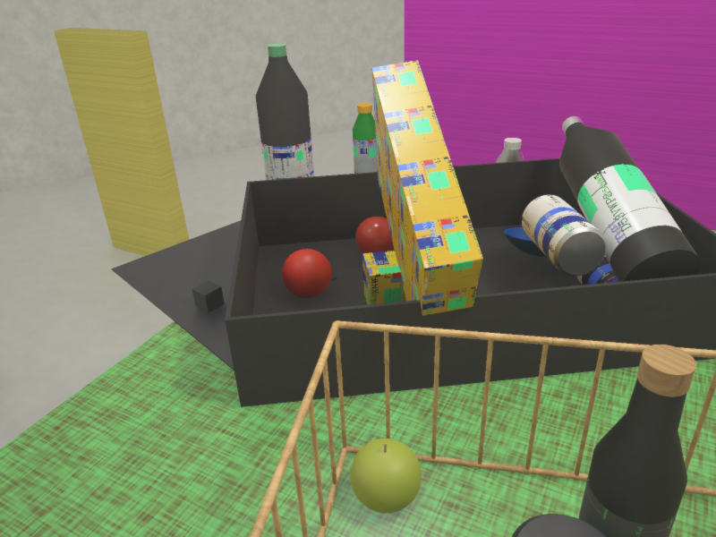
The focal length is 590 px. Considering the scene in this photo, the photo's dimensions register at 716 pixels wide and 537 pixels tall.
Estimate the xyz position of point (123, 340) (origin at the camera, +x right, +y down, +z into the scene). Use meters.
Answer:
(-0.818, 0.251, 2.047)

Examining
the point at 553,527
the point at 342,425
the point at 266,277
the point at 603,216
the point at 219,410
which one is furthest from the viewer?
the point at 266,277

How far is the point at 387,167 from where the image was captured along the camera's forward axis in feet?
2.36

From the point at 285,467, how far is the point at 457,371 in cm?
33.4

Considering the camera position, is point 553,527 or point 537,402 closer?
point 553,527

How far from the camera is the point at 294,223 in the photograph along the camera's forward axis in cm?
99.7

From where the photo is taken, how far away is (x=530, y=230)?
781mm

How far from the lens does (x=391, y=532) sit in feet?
1.72

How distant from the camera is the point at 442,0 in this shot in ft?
4.11

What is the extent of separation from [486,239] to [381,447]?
54.9 cm

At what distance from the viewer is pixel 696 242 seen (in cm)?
76.6

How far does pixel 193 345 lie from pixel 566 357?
0.47 m

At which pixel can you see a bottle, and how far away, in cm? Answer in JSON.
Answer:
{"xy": [643, 453], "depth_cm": 37.9}

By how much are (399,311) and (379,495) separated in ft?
0.63

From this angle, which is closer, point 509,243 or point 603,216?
point 603,216

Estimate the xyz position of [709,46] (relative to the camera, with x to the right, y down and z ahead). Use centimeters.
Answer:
(63.8, -40.4, 106.7)

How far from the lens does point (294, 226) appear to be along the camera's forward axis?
1000mm

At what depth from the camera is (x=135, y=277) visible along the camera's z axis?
93.9 cm
